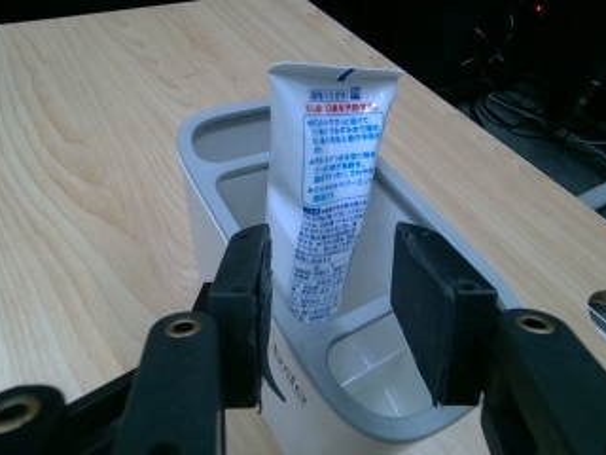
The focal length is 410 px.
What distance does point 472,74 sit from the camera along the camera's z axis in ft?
5.247

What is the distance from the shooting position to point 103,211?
11.02 inches

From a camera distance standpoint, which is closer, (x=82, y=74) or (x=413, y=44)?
(x=82, y=74)

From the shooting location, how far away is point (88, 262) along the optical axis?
0.253m

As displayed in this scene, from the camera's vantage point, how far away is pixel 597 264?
310 mm

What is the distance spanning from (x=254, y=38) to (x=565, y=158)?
1449mm

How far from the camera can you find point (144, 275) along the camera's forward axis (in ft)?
0.830

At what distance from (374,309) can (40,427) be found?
0.275ft

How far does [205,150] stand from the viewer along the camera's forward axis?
0.574ft

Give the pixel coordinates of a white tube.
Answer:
[328,171]

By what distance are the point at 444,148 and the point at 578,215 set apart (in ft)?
0.404

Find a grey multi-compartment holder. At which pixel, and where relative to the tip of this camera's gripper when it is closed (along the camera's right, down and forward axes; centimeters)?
[199,143], offset (-5.1, -4.2, 6.0)

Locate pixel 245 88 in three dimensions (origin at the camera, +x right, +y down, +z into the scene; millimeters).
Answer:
(-56, -136, 400)

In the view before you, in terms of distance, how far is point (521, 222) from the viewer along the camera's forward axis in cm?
32.9

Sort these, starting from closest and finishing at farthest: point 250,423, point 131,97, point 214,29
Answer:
point 250,423 < point 131,97 < point 214,29

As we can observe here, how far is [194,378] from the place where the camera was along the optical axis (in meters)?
0.056

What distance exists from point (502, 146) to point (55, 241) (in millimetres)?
382

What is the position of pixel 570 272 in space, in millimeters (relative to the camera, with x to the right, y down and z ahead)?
(196, 33, 302)

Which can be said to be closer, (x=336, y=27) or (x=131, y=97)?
(x=131, y=97)
